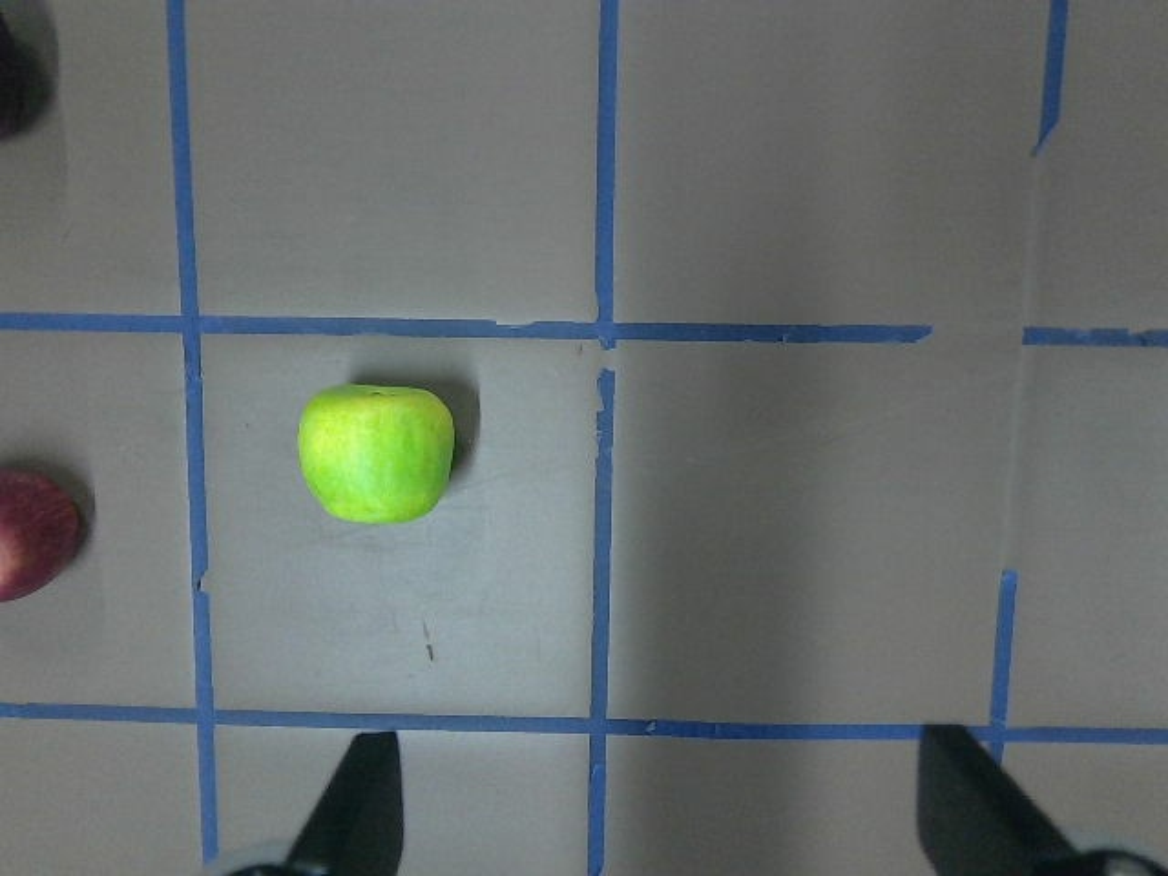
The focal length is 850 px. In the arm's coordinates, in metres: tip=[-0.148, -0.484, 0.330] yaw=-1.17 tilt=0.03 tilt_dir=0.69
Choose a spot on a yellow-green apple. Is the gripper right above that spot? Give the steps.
Yellow-green apple: pixel (376, 455)
Going straight down, the gripper lands at: (620, 491)
Gap right in the image: about -0.121 m
Gap up in the image: about 0.032 m
Image right, in the arm's axes = (cos(yaw), sin(yaw)) = (cos(-1.17), sin(-1.17)) = (0.390, -0.921)
Image up, in the arm's axes = (-sin(yaw), cos(yaw)) = (0.921, 0.390)
Move = gap right * image right + gap up * image up = -0.121 * (0.390, -0.921) + 0.032 * (0.921, 0.390) = (-0.018, 0.124) m
Target = tip + move = (-0.148, -0.484) + (-0.018, 0.124) = (-0.166, -0.360) m
Length of the move = sqrt((-0.018)^2 + 0.124^2) = 0.125 m
Lined up (within 0.02 m)? 0.125 >= 0.02, so no
